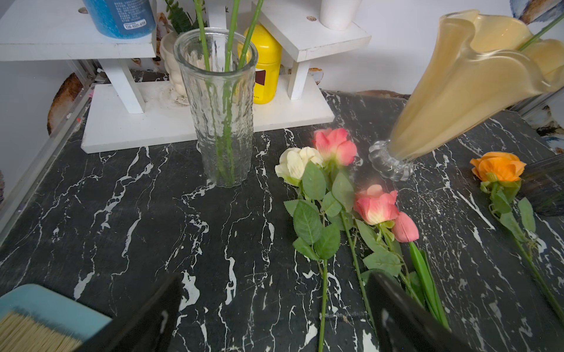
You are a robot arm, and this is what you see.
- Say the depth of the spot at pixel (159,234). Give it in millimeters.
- 277mm
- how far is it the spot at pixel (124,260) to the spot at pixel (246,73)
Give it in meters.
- 0.265m
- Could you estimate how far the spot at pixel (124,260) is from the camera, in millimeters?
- 255mm
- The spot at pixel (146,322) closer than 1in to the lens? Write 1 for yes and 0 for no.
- 0
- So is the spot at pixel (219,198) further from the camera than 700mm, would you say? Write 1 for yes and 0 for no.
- 0
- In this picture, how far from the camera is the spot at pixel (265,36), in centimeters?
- 32.7cm
